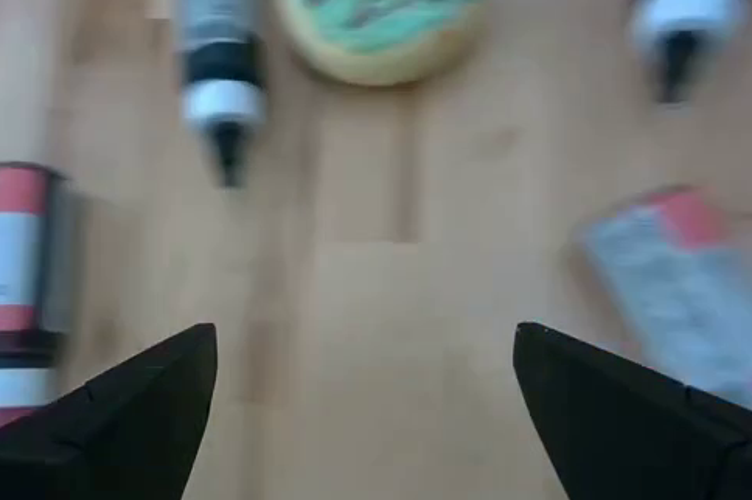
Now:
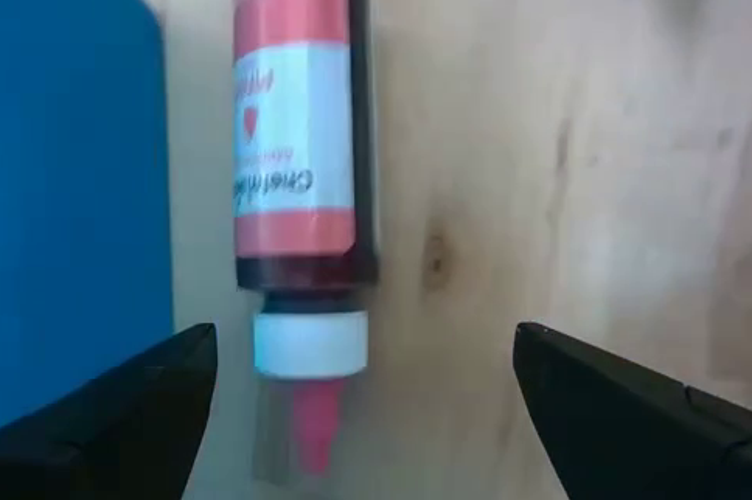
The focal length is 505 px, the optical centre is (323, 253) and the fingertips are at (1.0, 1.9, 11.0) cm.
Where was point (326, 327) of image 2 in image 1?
[23, 375]
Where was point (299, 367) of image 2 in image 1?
[2, 401]
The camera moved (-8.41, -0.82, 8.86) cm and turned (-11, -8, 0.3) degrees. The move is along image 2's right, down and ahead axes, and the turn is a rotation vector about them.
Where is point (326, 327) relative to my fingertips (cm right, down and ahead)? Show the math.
Match in image 1: (23, 375)
Lens distortion: small
Corrected for the turn = (23, 375) rotated by (11, 8, -0.3) degrees = (118, 272)
Parallax in x = 118 - 326 = -208 px
Pixels from centre = 118 - 323 = -205 px
Depth = (focal length × move right - pixels from centre × move ahead) / parallax = (505 × (-8.41) - (-205) × 8.86) / (-208) = (-4247.05 - (-1816.3)) / (-208) = -2430.75 / (-208) = 11.7 cm
Right of the camera = (x - centre x) × depth / focal length = (326 - 323) × 11.7 / 505 = 0.1 cm
Down from the camera = (y - centre y) × depth / focal length = (327 - 253) × 11.7 / 505 = 1.7 cm
Offset = (right, down, depth) - fingertips = (0.1, 1.7, 11.7) - (1.0, 1.9, 11.0) = (-0.9, -0.2, 0.7) cm
Between the fingers? maybe
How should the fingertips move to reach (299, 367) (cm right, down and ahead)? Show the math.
Match in image 1: (2, 401)
Lens distortion: small
Corrected for the turn = (2, 401) rotated by (11, 8, -0.3) degrees = (103, 295)
Parallax in x = 103 - 299 = -196 px
Pixels from centre = 103 - 323 = -220 px
Depth = (focal length × move right - pixels from centre × move ahead) / parallax = (505 × (-8.41) - (-220) × 8.86) / (-196) = (-4247.05 - (-1949.2)) / (-196) = -2297.85 / (-196) = 11.7 cm
Right of the camera = (x - centre x) × depth / focal length = (299 - 323) × 11.7 / 505 = -0.6 cm
Down from the camera = (y - centre y) × depth / focal length = (367 - 253) × 11.7 / 505 = 2.6 cm
Offset = (right, down, depth) - fingertips = (-0.6, 2.6, 11.7) - (1.0, 1.9, 11.0) = (-1.6, 0.7, 0.7) cm
Between the fingers? yes
